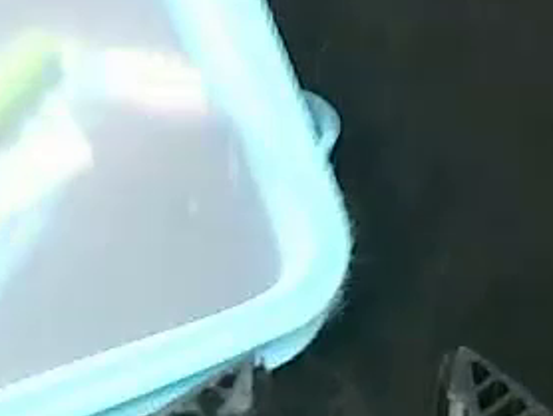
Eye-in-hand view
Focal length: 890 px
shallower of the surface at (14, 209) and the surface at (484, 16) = the surface at (14, 209)
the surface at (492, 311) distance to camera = 254mm
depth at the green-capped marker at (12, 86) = 241mm
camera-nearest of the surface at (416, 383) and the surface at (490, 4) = the surface at (416, 383)
